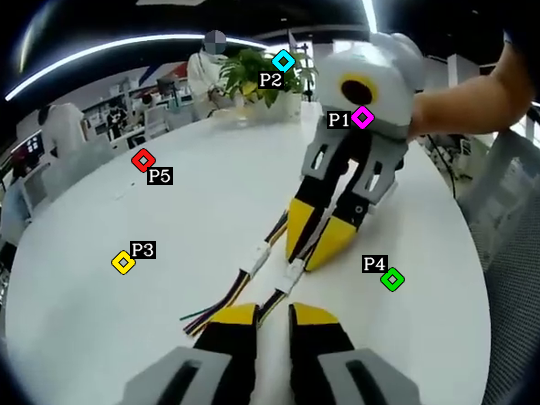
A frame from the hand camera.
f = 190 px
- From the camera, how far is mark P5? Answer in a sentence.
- The camera is 0.503m from mark P5.
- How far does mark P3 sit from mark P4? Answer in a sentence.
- I get 0.269m.
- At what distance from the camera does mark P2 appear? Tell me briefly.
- Somewhere near 0.554m.
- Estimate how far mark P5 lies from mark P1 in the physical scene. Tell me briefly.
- 0.605m
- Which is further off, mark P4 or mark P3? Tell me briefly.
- Mark P3.
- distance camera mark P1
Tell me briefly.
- 0.126m, roughly.
